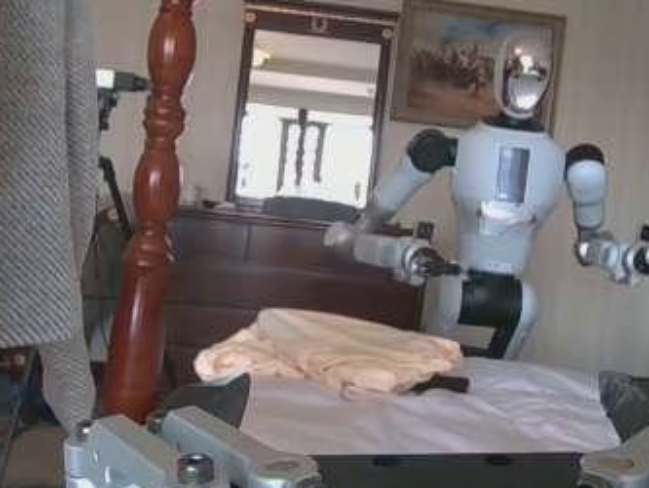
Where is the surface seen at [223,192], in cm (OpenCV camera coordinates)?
(-46.9, -24.5, 366.0)

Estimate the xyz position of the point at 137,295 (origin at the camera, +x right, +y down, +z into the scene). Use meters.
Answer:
(-0.314, 0.086, 1.336)

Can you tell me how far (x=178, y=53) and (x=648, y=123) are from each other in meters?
2.997

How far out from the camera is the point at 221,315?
3.309m

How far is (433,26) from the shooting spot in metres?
3.643

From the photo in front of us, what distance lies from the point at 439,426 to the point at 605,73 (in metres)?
2.996

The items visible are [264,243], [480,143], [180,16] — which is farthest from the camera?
[264,243]

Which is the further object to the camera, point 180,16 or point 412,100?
point 412,100

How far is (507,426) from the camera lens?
1.255 metres

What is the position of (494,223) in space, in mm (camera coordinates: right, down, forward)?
(430, -52, 1915)

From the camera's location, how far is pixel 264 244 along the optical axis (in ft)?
10.804

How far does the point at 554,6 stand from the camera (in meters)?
3.650

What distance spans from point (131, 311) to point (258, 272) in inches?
77.73

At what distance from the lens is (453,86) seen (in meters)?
3.657

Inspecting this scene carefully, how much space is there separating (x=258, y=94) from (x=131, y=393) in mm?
2481

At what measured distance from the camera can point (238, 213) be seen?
10.803 feet

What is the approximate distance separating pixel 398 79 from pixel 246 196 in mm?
915

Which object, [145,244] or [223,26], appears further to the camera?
[223,26]

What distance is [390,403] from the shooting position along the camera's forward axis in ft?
4.183

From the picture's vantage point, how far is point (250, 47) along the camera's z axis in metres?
3.621

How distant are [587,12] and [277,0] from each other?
59.61 inches

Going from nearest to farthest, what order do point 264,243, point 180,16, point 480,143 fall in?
point 180,16
point 480,143
point 264,243
